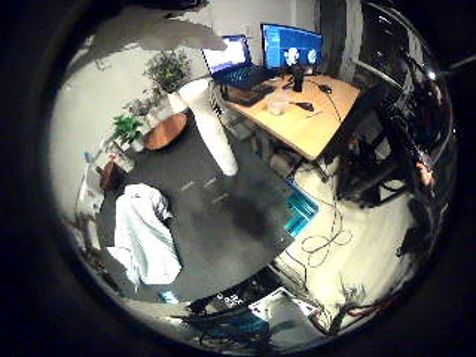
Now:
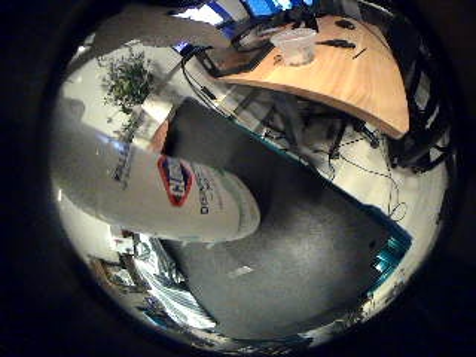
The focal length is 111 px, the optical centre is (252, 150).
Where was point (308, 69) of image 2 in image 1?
[277, 118]
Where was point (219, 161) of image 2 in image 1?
hidden
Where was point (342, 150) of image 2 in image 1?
[297, 178]
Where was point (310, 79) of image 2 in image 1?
[275, 124]
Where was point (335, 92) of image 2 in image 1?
[283, 133]
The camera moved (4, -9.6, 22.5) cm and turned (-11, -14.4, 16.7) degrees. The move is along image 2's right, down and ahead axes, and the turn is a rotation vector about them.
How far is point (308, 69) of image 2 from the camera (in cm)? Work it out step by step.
Same point in image 1: (277, 118)
Lens distortion: too large to triangulate
Depth by eye ≈ 21.4 cm
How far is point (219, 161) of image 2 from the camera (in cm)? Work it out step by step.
Same point in image 1: hidden, so can't triangulate
Depth by eye ≈ 21.1 cm
